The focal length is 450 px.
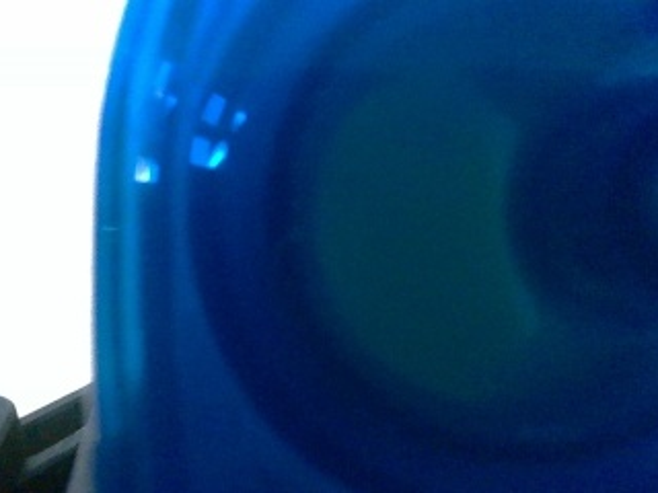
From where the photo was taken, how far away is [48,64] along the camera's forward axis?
0.211 metres

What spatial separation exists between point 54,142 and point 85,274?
0.068m

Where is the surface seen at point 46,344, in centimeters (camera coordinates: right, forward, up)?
(-12.0, 18.1, -4.2)

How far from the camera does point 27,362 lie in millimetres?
179

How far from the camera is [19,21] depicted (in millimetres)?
216

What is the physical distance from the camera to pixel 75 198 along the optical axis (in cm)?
19.6

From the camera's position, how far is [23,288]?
0.186 meters

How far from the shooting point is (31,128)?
203mm

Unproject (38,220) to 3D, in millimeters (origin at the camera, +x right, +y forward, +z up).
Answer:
(-132, 193, 12)

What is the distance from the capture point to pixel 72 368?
0.585 ft

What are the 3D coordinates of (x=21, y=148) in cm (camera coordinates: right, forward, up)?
(-14.6, 20.1, 4.7)

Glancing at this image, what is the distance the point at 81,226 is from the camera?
193mm

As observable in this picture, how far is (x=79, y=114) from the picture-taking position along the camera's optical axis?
0.673 feet
